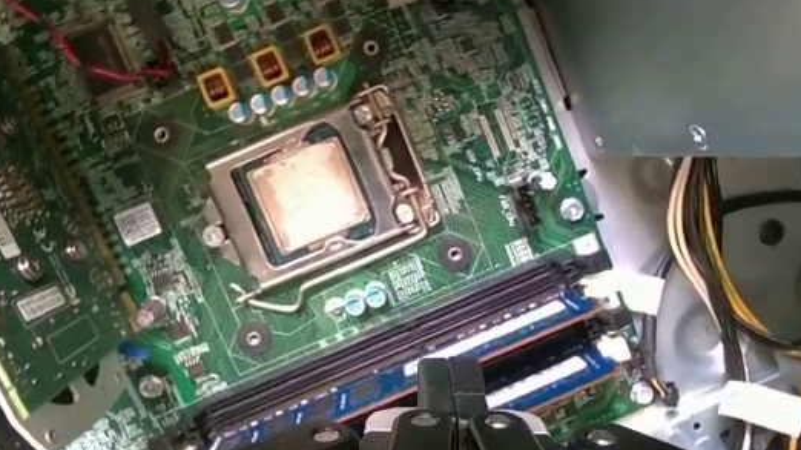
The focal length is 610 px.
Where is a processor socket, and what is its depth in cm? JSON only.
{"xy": [329, 194], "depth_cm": 20.0}
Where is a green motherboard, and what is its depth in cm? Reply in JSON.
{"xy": [312, 13], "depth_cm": 19.9}
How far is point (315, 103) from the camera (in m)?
0.20
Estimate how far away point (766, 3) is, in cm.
10.4
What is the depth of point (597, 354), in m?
0.20
